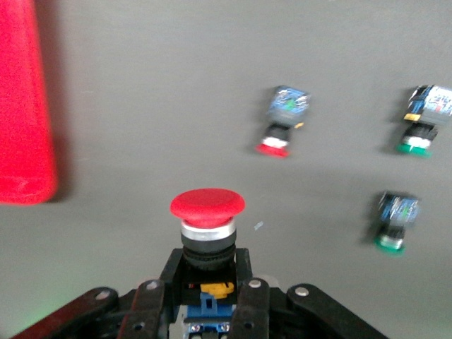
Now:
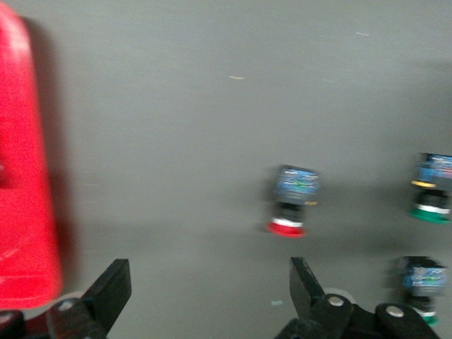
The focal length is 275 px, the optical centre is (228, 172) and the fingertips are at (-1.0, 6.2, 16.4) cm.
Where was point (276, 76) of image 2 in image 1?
out of view
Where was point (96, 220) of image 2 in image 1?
[90, 130]
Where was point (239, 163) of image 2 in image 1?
[234, 81]
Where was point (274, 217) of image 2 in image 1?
[262, 138]
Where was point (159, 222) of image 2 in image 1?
[152, 136]
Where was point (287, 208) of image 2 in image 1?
[276, 129]
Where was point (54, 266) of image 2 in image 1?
[51, 168]
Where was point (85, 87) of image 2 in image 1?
out of view
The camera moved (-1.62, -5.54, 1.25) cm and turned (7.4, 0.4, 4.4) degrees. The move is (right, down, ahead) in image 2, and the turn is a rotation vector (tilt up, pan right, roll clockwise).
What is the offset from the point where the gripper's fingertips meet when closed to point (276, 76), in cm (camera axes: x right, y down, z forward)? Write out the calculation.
Match in image 1: out of view, so can't triangulate
Estimated depth ≈ 29.9 cm
Right of the camera = (x - centre x) * depth / focal length = (276 - 228) * 29.9 / 275 = 5.2 cm
Down from the camera = (y - centre y) * depth / focal length = (76 - 172) * 29.9 / 275 = -10.4 cm
From the fingertips = (right, down, depth) - fingertips = (5.2, -10.4, 29.9) - (-1.0, 6.2, 16.4) = (6.2, -16.6, 13.5) cm
Is that point where the fingertips would close? no
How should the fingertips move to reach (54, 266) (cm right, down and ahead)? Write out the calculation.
Match in image 1: (51, 168)
Lens distortion: small
Without the rotation = (51, 168) rotated by (-7.4, -0.4, -4.4) degrees = (48, 218)
Shift in y = 218 - 266 = -48 px
Pixels from centre = 218 - 172 = 46 px
Depth = (focal length * move down - pixels from centre * move ahead) / shift = (275 * (-5.54) - 46 * 1.25) / (-48) = (-1523.5 - 57.5) / (-48) = -1581 / (-48) = 32.9 cm
Right of the camera ≈ -21.1 cm
Down from the camera ≈ 11.4 cm
From the fingertips = (right, down, depth) - fingertips = (-21.1, 11.4, 32.9) - (-1.0, 6.2, 16.4) = (-20.1, 5.2, 16.5) cm
Is that point where the fingertips would close? no
